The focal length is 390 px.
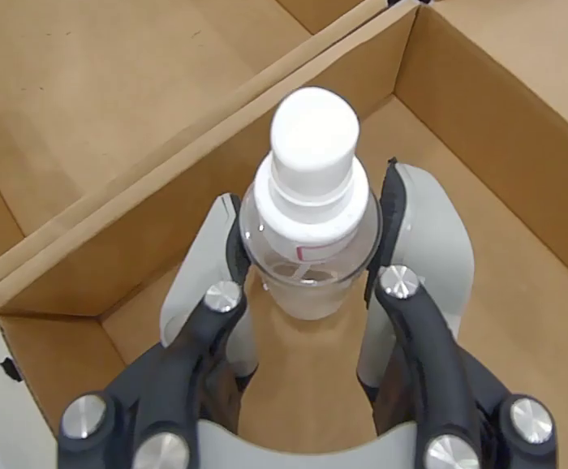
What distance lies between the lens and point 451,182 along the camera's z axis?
8.00 inches

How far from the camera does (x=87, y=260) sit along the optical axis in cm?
16.1

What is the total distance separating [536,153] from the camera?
158 millimetres

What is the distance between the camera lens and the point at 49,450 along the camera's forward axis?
0.668 feet

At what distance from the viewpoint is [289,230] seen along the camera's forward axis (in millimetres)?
90

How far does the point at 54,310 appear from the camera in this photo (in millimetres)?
173

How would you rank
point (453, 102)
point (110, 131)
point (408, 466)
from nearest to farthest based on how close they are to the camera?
point (408, 466) < point (453, 102) < point (110, 131)

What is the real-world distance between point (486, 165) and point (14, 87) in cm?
28.3

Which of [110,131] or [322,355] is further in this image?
[110,131]

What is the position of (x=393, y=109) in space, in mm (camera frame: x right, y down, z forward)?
(62, -73, 215)

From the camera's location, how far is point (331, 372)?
19.1cm

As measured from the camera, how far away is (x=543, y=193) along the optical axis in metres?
0.170

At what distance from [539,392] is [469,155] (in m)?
0.123

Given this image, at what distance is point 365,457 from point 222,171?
0.131 meters

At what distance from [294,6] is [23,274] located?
0.650 ft

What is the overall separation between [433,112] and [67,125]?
0.692 ft

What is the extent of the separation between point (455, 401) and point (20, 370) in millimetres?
141

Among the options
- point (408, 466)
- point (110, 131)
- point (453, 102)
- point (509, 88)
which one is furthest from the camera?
point (110, 131)

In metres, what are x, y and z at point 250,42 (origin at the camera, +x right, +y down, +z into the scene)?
(-0.023, -0.120, 0.234)

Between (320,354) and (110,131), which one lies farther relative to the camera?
(110,131)

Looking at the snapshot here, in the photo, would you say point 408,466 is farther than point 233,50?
No

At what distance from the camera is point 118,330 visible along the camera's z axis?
8.07 inches

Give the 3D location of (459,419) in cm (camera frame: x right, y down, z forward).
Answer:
(2.9, 3.1, 6.4)
